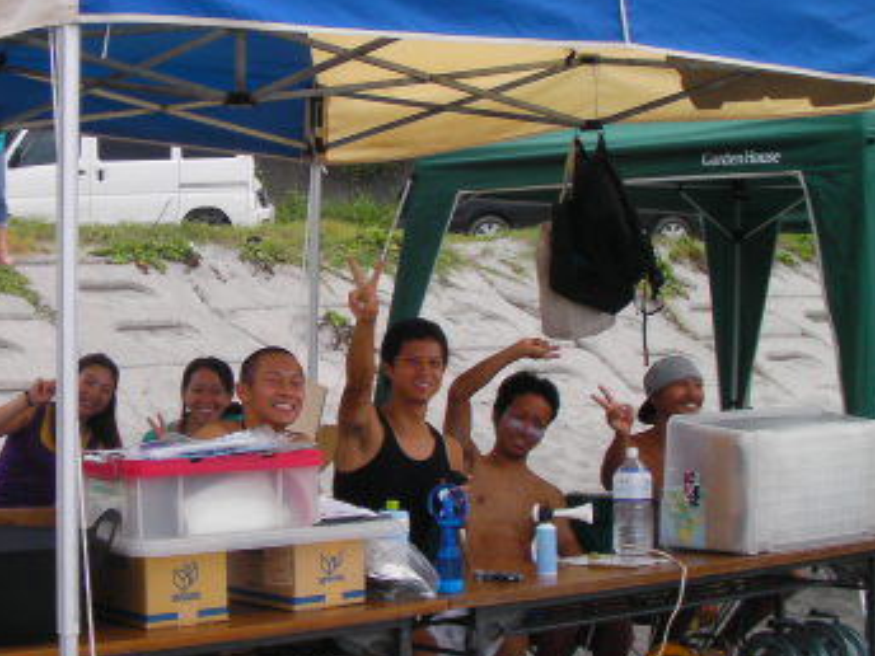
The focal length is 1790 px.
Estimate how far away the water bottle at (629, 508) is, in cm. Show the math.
Edges: (630, 446), (634, 556)
Physical size ≈ 31.5 cm
Size in the image = √((634 - 630)² + (556 - 446)²) = 110 px
Distance = focal length × physical size / size in the image = 1790 × 31.5 / 110 = 512.6 cm
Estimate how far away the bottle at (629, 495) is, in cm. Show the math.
Edges: (630, 446), (634, 556)
Physical size ≈ 31.5 cm
Size in the image = √((634 - 630)² + (556 - 446)²) = 110 px
Distance = focal length × physical size / size in the image = 1790 × 31.5 / 110 = 512.6 cm
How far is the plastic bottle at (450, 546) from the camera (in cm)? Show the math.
Edges: (450, 483), (450, 594)
Physical size ≈ 27.9 cm
Size in the image = 594 - 483 = 111 px
Distance = focal length × physical size / size in the image = 1790 × 27.9 / 111 = 449.9 cm
